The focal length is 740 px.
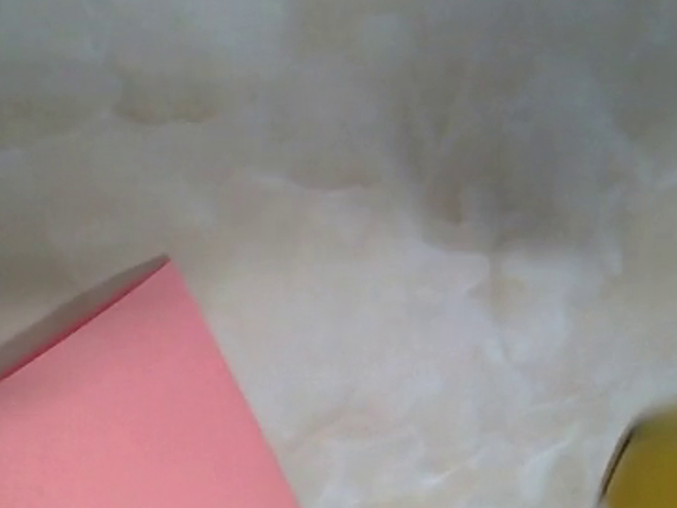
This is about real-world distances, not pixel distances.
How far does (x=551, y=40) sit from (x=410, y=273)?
0.231ft

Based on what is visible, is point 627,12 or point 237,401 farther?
point 627,12

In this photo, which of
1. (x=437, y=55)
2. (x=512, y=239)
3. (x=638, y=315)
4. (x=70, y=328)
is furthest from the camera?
(x=638, y=315)

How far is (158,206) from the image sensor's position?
0.128 metres

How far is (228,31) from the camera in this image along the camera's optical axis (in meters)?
0.134

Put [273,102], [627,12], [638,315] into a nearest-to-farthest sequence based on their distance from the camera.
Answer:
[273,102], [627,12], [638,315]

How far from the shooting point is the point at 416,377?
0.173 m

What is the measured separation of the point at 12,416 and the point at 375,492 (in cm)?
8.7

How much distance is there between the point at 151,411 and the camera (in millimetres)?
130

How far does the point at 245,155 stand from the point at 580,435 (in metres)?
0.138

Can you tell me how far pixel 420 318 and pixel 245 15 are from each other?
0.077 metres

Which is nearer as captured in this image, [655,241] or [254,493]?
[254,493]

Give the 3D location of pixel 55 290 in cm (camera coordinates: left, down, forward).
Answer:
(4.6, 0.6, 11.7)

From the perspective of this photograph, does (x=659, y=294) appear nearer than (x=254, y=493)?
No

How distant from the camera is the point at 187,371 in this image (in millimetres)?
134

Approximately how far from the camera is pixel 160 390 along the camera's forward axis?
13.1 cm

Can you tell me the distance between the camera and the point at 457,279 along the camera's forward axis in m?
0.179

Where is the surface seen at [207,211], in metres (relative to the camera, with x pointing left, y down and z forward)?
(0.024, -0.008, 0.134)

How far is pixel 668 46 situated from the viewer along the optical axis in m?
0.225

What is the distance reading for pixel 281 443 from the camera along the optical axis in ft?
0.492

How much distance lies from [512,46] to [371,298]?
0.070m

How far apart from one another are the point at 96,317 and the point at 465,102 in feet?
0.319

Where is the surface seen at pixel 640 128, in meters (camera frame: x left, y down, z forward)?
(-0.083, -0.034, 0.220)
